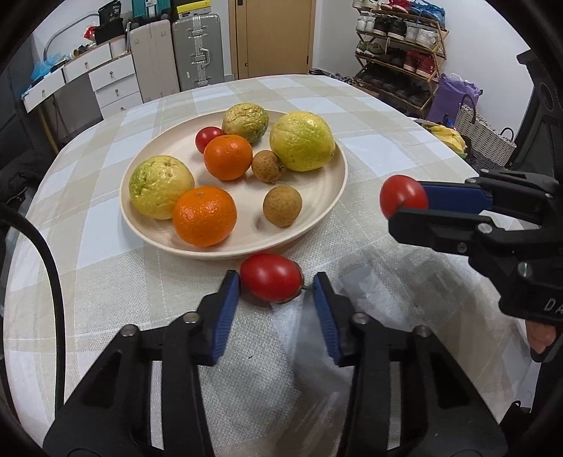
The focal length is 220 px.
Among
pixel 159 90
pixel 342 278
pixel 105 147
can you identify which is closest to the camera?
pixel 342 278

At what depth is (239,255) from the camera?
137mm

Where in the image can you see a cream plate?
(316, 210)

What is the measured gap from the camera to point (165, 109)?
0.37m

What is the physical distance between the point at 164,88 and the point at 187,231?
2.06 metres

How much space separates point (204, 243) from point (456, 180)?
14.42 inches

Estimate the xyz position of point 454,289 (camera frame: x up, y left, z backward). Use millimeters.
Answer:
(-65, -168, -144)

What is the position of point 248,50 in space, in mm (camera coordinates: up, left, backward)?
(2048, 329, -1993)

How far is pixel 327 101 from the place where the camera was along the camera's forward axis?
0.39 metres

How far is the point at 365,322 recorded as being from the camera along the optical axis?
0.07m

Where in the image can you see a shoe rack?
[398,53]

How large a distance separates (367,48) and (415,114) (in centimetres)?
73.9

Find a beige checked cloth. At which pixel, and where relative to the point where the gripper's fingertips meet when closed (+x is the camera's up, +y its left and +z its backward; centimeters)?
(106, 281), offset (-2.0, 15.1, -1.3)

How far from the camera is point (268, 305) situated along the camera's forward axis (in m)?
0.14

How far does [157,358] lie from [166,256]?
11.6 centimetres

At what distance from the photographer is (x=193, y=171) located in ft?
0.75

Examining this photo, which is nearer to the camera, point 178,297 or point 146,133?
point 178,297

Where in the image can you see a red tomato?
(272, 278)

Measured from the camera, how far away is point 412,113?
4.320ft

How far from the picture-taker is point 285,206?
16.3 cm

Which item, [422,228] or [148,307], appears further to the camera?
[148,307]
